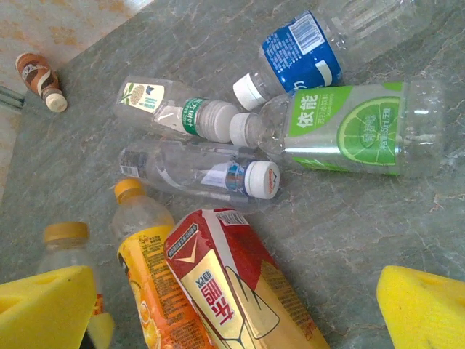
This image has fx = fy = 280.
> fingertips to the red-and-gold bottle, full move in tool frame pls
Left by 2 mm, down by 84 mm and forward by 69 mm
